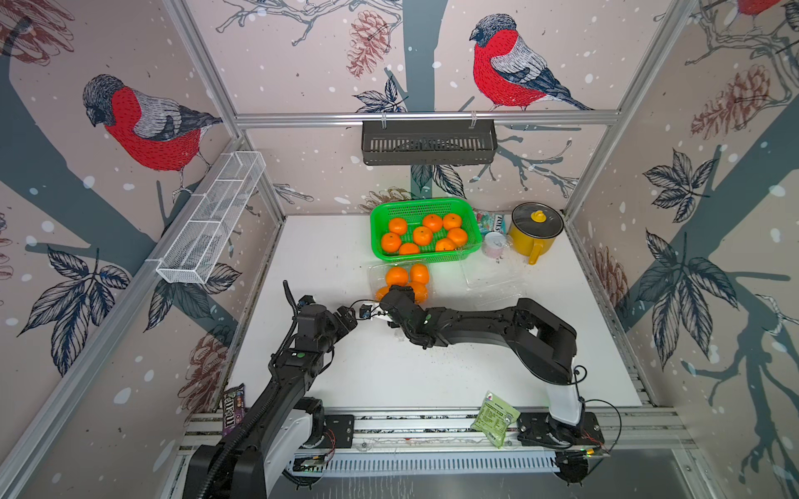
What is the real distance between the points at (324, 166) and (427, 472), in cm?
97.7
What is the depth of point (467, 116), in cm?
93.4
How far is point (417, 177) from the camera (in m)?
1.153
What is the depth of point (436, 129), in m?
0.947
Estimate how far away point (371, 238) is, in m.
1.037
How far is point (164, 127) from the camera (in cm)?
71.4
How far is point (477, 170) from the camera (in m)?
1.126
